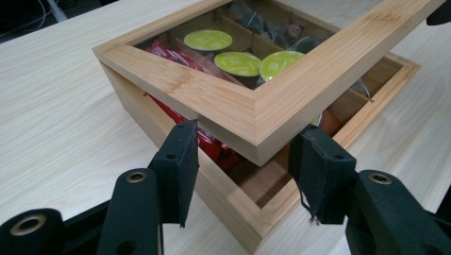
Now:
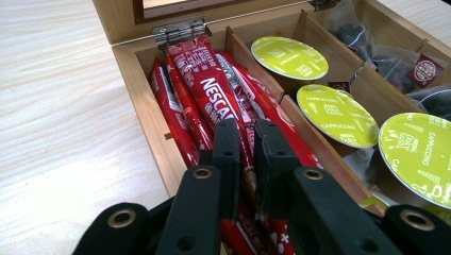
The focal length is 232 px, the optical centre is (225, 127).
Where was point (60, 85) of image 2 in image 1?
[62, 102]
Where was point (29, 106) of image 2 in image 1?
[45, 120]
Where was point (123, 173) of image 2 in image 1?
[124, 141]
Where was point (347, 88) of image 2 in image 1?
[251, 51]
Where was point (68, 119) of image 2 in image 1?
[76, 120]
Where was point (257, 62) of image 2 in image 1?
[188, 47]
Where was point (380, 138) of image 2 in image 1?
[260, 68]
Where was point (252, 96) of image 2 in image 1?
[187, 64]
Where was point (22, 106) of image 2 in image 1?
[41, 121]
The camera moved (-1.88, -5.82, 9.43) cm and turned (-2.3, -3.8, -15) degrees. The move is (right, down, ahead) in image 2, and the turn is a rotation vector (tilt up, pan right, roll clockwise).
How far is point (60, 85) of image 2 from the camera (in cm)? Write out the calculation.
In image 1: (62, 102)
Lens distortion: small
Without the rotation = (62, 102) rotated by (2.3, 3.8, 15) degrees = (95, 56)
Shift in x = 95 - 60 = 35 px
Pixels from centre = 95 - 225 = -130 px
Depth = (focal length · move right - pixels from centre · move ahead) / shift = (232 · (-1.88) - (-130) · 9.43) / 35 = (-436.16 - (-1225.9)) / 35 = 789.74 / 35 = 22.6 cm
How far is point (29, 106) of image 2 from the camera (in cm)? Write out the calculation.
In image 1: (45, 120)
Lens distortion: small
Without the rotation = (45, 120) rotated by (2.3, 3.8, 15) degrees = (76, 69)
Shift in x = 76 - 29 = 47 px
Pixels from centre = 76 - 225 = -149 px
Depth = (focal length · move right - pixels from centre · move ahead) / shift = (232 · (-1.88) - (-149) · 9.43) / 47 = (-436.16 - (-1405.07)) / 47 = 968.91 / 47 = 20.6 cm
